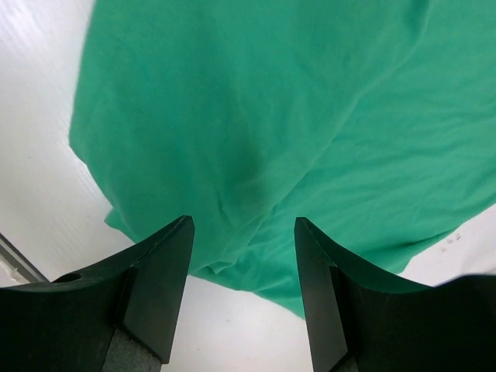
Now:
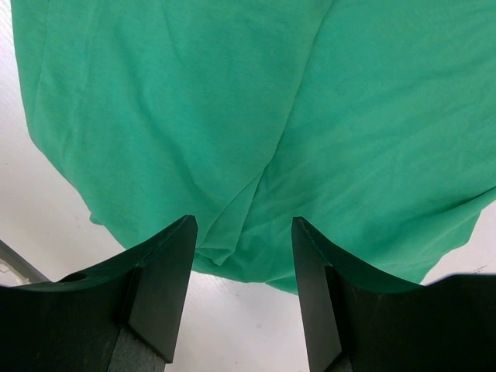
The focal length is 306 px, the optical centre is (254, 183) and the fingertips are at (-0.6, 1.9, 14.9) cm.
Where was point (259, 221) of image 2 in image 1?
[258, 240]
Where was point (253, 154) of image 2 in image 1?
[277, 190]
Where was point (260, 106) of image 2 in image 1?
[295, 155]
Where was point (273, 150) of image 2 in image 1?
[292, 189]
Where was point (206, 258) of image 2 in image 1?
[208, 268]
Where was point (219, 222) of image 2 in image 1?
[231, 241]
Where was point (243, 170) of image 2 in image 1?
[265, 201]
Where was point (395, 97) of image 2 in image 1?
[389, 162]
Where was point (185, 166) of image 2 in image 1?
[217, 192]
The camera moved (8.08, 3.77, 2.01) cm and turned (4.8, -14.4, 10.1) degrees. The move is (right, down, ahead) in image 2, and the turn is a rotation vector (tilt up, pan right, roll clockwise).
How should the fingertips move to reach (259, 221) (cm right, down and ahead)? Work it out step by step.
Match in image 1: (258, 240)
Lens distortion: small
Without the rotation = (258, 240) rotated by (-4.8, 14.4, -10.1) degrees = (350, 261)
Disparity in x = 350 - 259 = 91 px
Pixels from centre = 350 - 254 = 96 px
Depth = (focal length · move right - pixels from centre · move ahead) / disparity = (306 · 8.08 - 96 · 2.01) / 91 = (2472.48 - 192.96) / 91 = 2279.52 / 91 = 25.0 cm
Right of the camera = (x - centre x) · depth / focal length = (259 - 254) · 25.0 / 306 = 0.4 cm
Down from the camera = (y - centre y) · depth / focal length = (221 - 183) · 25.0 / 306 = 3.1 cm
Offset = (right, down, depth) - fingertips = (0.4, 3.1, 25.0) - (-0.6, 1.9, 14.9) = (1.0, 1.2, 10.1) cm
Between the fingers? no
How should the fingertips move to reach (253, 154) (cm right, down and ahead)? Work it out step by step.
Match in image 1: (277, 190)
Lens distortion: small
Without the rotation = (277, 190) rotated by (-4.8, 14.4, -10.1) degrees = (361, 205)
Disparity in x = 361 - 253 = 108 px
Pixels from centre = 361 - 254 = 107 px
Depth = (focal length · move right - pixels from centre · move ahead) / disparity = (306 · 8.08 - 107 · 2.01) / 108 = (2472.48 - 215.07) / 108 = 2257.41 / 108 = 20.9 cm
Right of the camera = (x - centre x) · depth / focal length = (253 - 254) · 20.9 / 306 = -0.1 cm
Down from the camera = (y - centre y) · depth / focal length = (154 - 183) · 20.9 / 306 = -2.0 cm
Offset = (right, down, depth) - fingertips = (-0.1, -2.0, 20.9) - (-0.6, 1.9, 14.9) = (0.5, -3.9, 6.0) cm
Between the fingers? no
